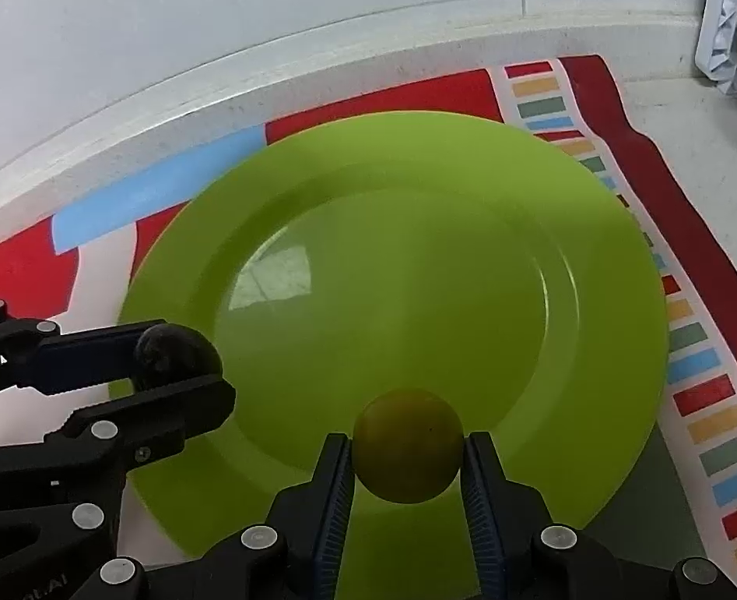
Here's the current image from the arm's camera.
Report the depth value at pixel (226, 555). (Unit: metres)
0.068m or so.
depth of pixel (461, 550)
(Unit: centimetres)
Estimated at 12.1cm.
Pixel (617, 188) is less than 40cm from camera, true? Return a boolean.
True
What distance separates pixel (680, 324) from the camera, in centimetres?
Pixel (680, 324) sits about 16.0cm away.
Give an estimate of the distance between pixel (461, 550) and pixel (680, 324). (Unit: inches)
Close to 4.8in.
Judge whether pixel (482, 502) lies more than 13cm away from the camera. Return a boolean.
False
